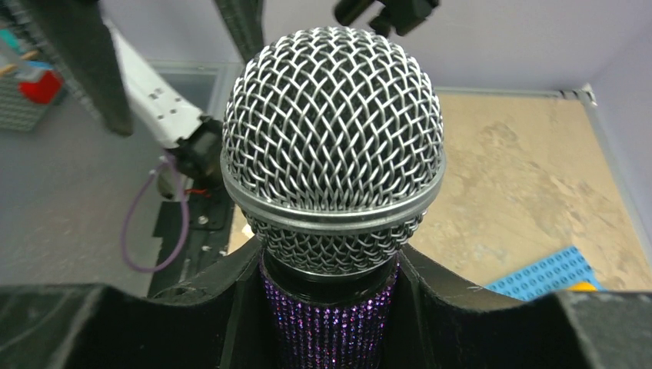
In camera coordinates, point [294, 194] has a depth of 7 cm.
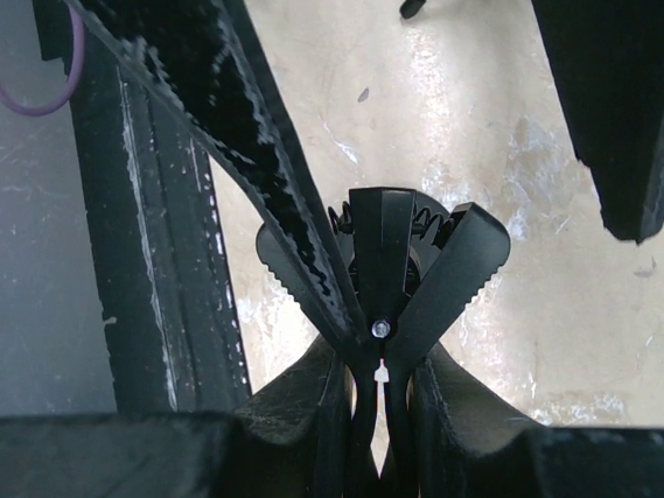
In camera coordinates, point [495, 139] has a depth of 41 cm.
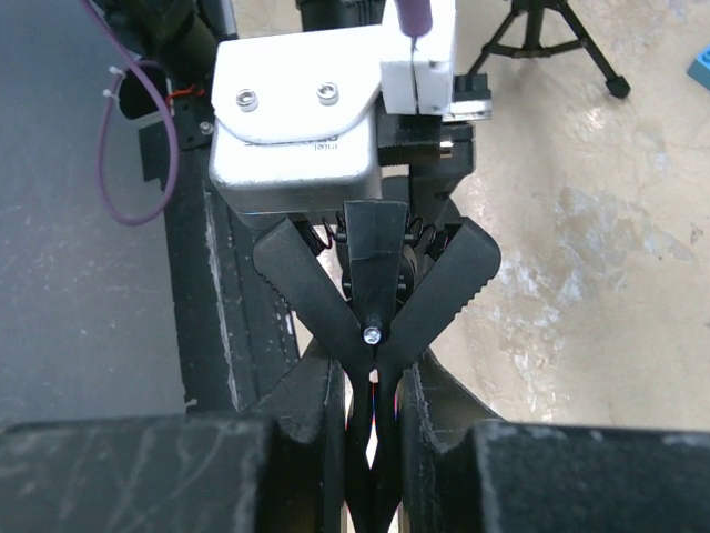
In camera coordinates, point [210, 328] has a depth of 45 cm.
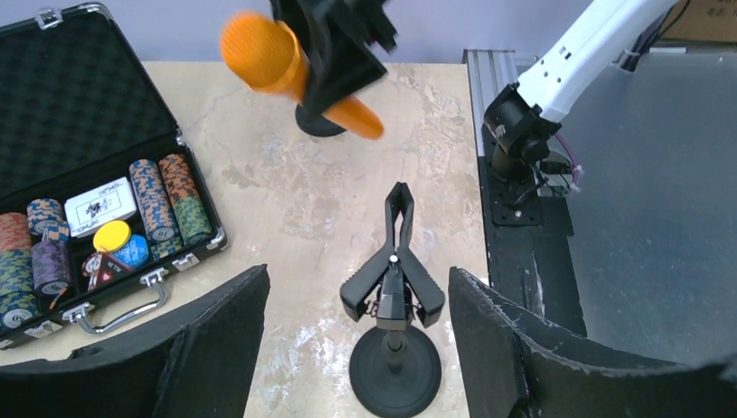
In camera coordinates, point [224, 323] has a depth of 10 cm.
